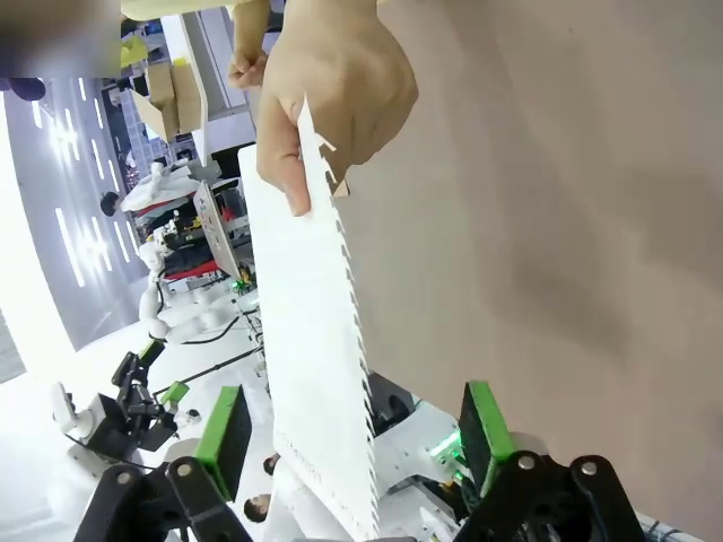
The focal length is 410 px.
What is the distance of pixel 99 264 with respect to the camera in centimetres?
419.6

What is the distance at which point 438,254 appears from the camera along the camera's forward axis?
0.422 metres

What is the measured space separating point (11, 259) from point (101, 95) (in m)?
2.273

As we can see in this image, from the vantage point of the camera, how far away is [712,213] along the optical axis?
161 millimetres

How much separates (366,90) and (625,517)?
207 millimetres

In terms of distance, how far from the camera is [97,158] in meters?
4.120

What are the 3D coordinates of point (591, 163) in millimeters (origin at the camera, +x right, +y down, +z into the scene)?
(146, -74, 224)

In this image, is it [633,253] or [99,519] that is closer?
[99,519]

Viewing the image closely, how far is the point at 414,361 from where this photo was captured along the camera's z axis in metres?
0.576

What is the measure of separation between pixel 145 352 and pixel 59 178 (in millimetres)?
4729

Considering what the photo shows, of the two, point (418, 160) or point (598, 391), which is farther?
point (418, 160)

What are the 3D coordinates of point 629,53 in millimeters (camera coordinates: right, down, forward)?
(149, -125, 167)

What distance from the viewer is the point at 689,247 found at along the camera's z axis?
0.182 meters

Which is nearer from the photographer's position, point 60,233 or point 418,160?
point 418,160

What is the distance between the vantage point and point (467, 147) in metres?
0.320

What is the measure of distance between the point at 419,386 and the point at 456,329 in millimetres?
179

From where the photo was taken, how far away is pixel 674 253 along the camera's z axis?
0.192m
